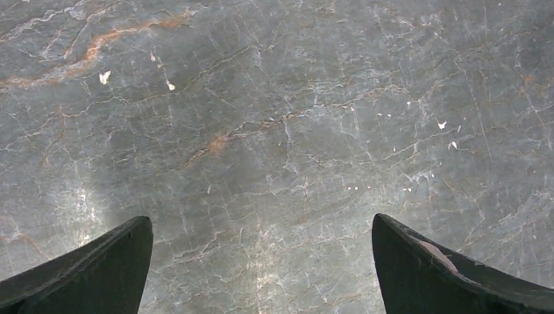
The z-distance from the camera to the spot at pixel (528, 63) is 43.7 cm.
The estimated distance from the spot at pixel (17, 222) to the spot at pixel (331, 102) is 26.3 cm.
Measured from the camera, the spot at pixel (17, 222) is 25.2 cm away.
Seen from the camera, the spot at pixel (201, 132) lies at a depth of 30.0 cm.
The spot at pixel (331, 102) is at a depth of 34.4 cm.
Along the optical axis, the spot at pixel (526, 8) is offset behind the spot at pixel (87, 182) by 16.8 cm.
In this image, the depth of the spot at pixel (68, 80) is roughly 26.7 cm.
